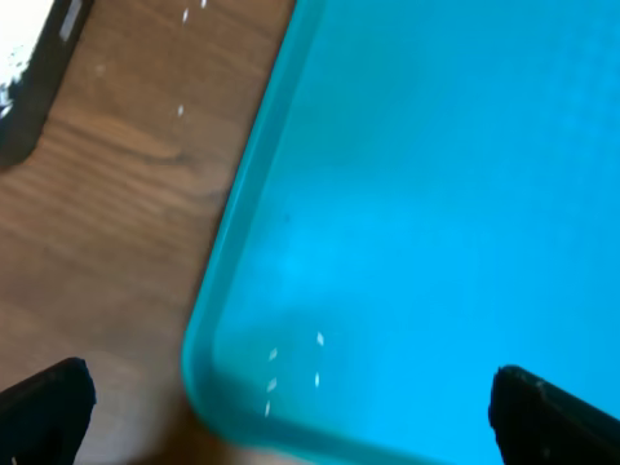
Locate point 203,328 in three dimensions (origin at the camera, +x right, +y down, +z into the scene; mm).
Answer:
(-58, 52, 226)

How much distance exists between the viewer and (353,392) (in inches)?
9.58

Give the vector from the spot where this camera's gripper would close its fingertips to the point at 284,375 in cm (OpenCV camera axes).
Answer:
(-1.0, 4.7, 14.3)

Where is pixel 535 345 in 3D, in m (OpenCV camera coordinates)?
(0.139, 0.070, 0.263)

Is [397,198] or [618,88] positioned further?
[618,88]

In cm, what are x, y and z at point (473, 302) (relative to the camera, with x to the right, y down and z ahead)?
(9.9, 4.3, 25.7)

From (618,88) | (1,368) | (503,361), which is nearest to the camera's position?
(1,368)

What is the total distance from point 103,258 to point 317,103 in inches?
5.92

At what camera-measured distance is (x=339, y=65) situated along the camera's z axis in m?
0.251

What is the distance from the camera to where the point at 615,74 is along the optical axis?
0.282 metres

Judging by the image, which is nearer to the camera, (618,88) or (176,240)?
(176,240)

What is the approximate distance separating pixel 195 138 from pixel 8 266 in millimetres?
123

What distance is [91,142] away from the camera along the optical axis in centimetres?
23.0

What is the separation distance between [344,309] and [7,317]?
185 mm

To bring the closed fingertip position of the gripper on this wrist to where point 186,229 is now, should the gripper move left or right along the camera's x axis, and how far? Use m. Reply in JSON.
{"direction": "left", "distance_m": 0.066}

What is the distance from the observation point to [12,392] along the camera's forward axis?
7.2cm

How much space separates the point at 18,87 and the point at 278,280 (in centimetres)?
17.7

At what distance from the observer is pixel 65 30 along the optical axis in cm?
22.1

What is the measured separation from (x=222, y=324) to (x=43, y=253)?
10.6 cm

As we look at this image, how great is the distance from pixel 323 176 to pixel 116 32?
14.4 centimetres

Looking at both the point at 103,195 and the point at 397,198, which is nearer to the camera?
the point at 103,195

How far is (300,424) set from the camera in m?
0.237

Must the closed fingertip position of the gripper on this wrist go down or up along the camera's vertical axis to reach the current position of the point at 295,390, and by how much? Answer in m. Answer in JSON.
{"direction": "down", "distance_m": 0.056}

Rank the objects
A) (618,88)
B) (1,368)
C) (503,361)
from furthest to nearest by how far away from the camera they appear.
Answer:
(618,88)
(503,361)
(1,368)

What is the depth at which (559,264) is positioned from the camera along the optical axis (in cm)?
26.8

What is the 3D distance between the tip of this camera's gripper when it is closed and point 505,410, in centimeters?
4.7

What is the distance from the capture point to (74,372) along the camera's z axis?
0.283 ft
